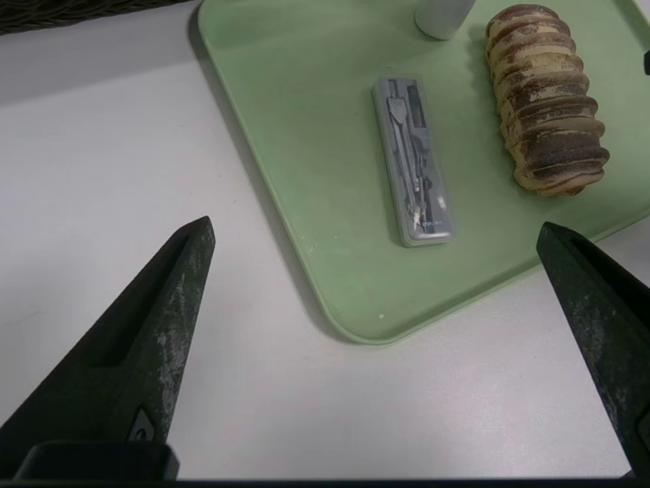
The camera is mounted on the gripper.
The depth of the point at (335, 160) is 29.2 cm.
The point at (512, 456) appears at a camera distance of 26.1 cm.
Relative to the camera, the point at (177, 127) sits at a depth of 28.2 cm.
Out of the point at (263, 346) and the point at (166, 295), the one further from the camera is the point at (263, 346).
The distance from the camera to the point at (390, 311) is 27.0 cm.
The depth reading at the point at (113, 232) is 25.6 cm.
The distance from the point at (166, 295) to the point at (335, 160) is 21.5 cm.
